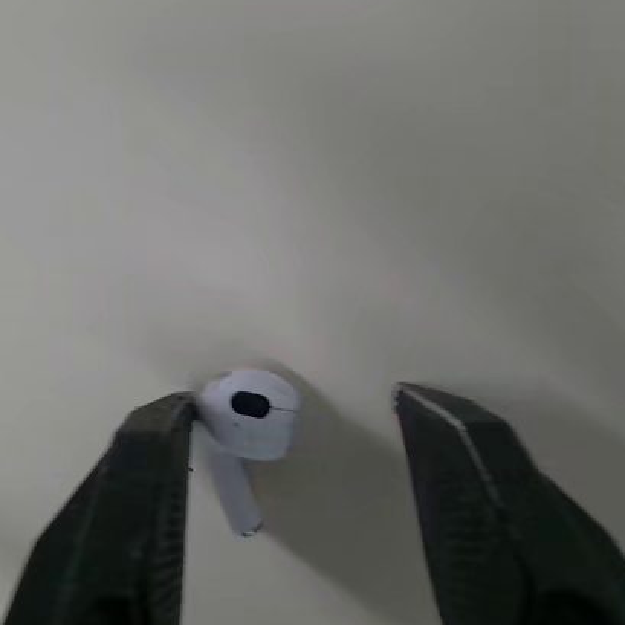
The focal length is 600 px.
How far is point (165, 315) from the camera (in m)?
0.11
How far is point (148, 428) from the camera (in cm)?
8.0
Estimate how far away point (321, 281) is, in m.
0.11
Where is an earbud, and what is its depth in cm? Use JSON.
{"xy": [248, 405], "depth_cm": 10.8}
